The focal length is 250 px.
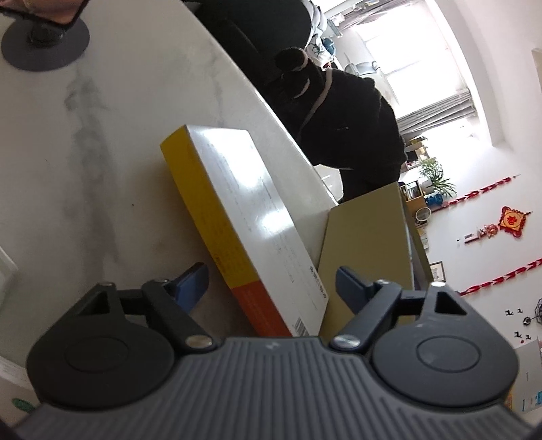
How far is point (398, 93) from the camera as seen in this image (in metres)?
3.737

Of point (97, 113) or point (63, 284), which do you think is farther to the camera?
point (97, 113)

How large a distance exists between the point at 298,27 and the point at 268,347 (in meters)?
0.969

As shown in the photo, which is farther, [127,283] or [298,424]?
[127,283]

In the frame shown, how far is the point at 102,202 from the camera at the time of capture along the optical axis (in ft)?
0.412

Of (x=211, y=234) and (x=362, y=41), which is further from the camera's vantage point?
(x=362, y=41)

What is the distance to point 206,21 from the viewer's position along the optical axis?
2.550 ft

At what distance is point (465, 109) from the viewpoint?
129.79 inches

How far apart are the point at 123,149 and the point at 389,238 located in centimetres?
26.5

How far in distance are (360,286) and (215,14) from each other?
3.458ft

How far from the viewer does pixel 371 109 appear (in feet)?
2.589

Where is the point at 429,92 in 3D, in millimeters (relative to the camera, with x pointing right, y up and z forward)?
(2756, 2093, 3489)

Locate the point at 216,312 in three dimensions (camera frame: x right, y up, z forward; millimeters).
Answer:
(-40, -72, 166)

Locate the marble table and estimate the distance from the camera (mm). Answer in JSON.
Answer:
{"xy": [85, 152], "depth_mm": 122}

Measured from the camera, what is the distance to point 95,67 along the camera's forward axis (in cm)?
13.6

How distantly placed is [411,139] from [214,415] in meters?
5.134

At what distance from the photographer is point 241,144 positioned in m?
0.203

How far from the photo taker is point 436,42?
2.848 metres
